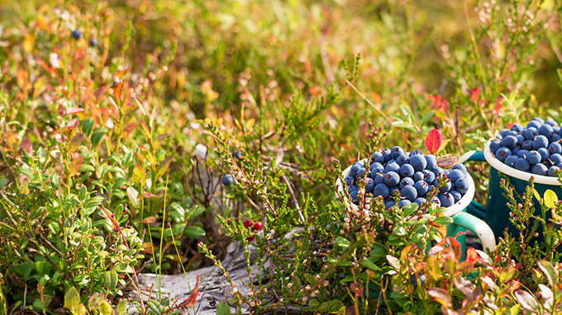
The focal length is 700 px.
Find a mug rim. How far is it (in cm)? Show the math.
Position in the image: (446, 211)
Edges: (335, 183), (473, 198)
Span in pixels = √((473 − 335)² + (198 − 183)²) = 139 px
Actual span ≈ 8.1 cm
Distance from the camera = focal length × actual span ÷ span in pixels = 700 × 8.1 ÷ 139 = 40.8 cm
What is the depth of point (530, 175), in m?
0.431
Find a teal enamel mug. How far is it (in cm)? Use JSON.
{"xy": [521, 184], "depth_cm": 43.9}
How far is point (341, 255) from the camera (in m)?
0.404
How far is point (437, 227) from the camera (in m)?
0.389
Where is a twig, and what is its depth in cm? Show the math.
Position in the image: (369, 101)
Edges: (346, 80), (392, 123)
Span in pixels = √((392 − 346)² + (123 − 80)²) = 63 px
Actual span ≈ 4.9 cm
Distance from the camera = focal length × actual span ÷ span in pixels = 700 × 4.9 ÷ 63 = 54.4 cm
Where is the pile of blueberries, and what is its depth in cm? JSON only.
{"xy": [553, 149], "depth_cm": 43.8}
